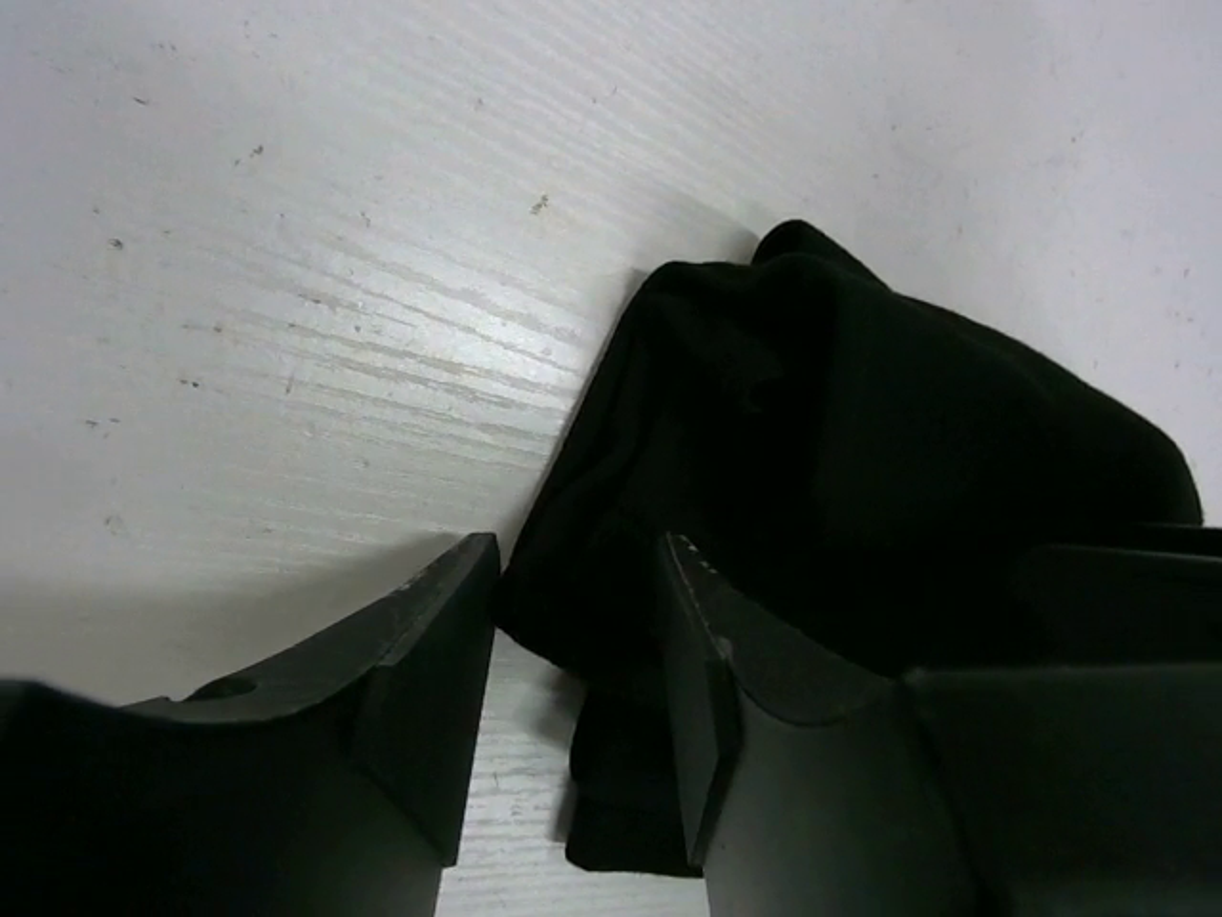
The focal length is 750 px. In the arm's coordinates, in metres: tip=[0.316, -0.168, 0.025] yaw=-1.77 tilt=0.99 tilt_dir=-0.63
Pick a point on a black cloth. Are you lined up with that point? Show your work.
Black cloth: at (860, 447)
Where the gripper would land if lowered vertically: (550, 547)
Error right in the picture ≈ 0.065 m
Error up in the picture ≈ 0.021 m
Picture right, in the arm's axes = (cos(yaw), sin(yaw)) = (cos(-1.77), sin(-1.77)) = (-0.198, -0.980)
Picture up, in the arm's axes = (-sin(yaw), cos(yaw)) = (0.980, -0.198)
Move = error right × picture right + error up × picture up = 0.065 × (-0.198, -0.980) + 0.021 × (0.980, -0.198) = (0.008, -0.068) m
New position = tip + move = (0.316, -0.168) + (0.008, -0.068) = (0.324, -0.236) m
Length of the move = √(0.008² + (-0.068)²) = 0.068 m
Lined up (within 0.02 m)? 0.068 ≥ 0.02, so no
